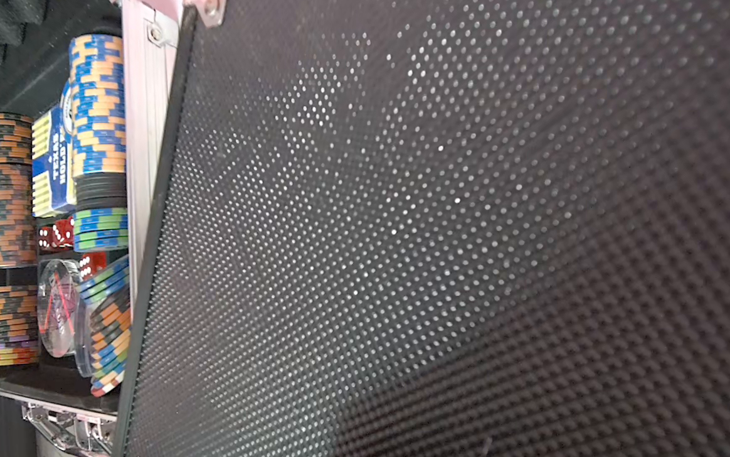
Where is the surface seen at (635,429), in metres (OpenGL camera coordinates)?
(0.043, -0.030, -0.070)

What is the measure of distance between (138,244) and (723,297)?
0.213 m

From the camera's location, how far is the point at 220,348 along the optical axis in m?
0.122

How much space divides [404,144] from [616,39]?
0.040 meters

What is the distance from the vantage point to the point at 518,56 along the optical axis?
0.273 ft

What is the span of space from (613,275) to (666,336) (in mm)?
11

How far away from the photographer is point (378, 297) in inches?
3.77

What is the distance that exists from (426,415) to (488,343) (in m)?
0.020

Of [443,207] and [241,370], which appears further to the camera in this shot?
[241,370]

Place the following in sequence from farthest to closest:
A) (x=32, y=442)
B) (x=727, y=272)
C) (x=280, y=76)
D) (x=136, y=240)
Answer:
(x=32, y=442)
(x=136, y=240)
(x=280, y=76)
(x=727, y=272)

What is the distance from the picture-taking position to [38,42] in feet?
0.828

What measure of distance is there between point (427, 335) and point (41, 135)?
323 mm

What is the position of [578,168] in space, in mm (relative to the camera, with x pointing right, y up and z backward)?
(36, 9, -77)

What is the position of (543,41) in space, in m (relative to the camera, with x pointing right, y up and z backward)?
(0.031, 0.031, -0.081)

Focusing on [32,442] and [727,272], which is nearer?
[727,272]

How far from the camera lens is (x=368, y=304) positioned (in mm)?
97

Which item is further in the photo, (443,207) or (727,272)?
(443,207)

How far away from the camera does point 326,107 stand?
0.346ft

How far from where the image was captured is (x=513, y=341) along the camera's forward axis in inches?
3.18

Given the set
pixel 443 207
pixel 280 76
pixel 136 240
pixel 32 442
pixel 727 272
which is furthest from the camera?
pixel 32 442

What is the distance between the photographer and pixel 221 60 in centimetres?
12.5

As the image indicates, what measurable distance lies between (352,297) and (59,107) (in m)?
0.280

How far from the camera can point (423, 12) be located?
0.308 feet
